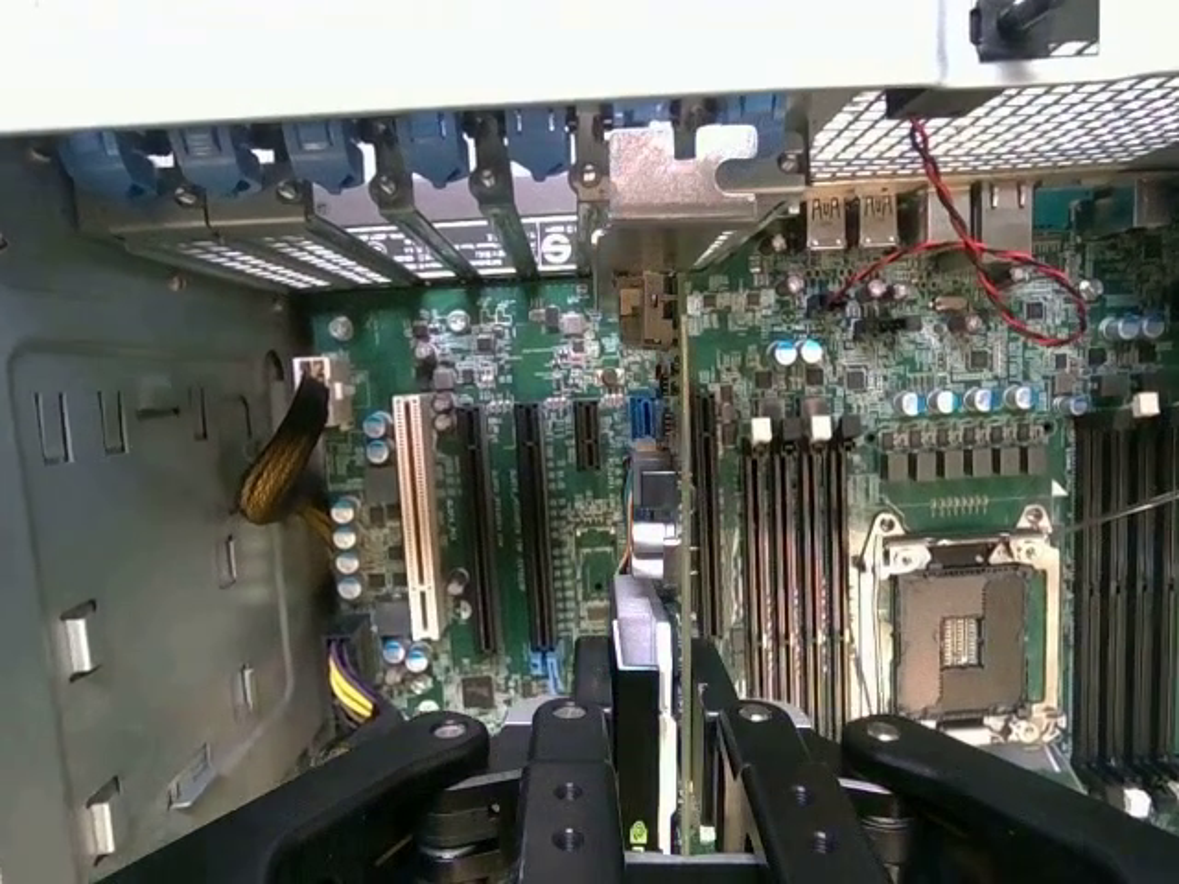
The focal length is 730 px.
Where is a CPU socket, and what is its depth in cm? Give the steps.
Position in the image: (958, 636)
Endpoints: (851, 630), (1061, 623)
Size in the image = sqrt((1061 - 851)^2 + (630 - 623)^2) = 210 px
Physical size: about 8.0 cm
Distance = focal length * physical size / size in the image = 730 * 8.0 / 210 = 27.8 cm
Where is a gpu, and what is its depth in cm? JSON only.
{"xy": [645, 645], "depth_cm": 13.6}
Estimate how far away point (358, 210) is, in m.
0.156
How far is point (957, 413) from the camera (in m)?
0.260
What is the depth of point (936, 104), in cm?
12.0
